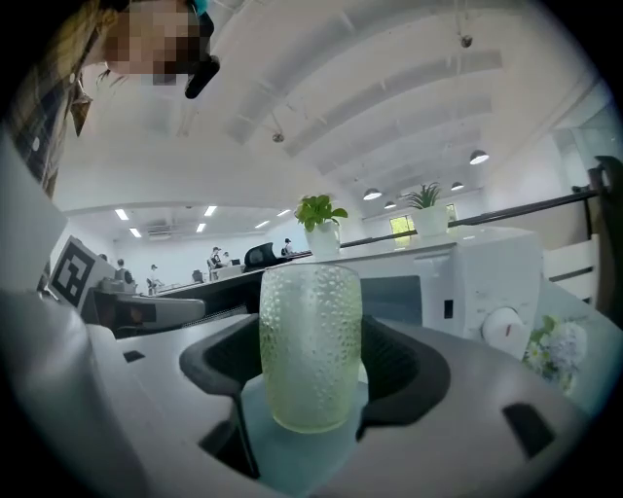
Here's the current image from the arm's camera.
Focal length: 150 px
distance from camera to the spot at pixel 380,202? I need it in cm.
Approximately 550.2 centimeters.
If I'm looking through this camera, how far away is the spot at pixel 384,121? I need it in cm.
About 253.6 centimeters.
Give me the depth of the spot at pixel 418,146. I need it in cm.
About 300.9 centimeters from the camera.
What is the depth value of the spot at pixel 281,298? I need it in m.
It's 0.078 meters away.
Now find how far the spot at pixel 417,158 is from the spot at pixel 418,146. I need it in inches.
Just about 18.9 inches.
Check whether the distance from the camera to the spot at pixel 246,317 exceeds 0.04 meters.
yep
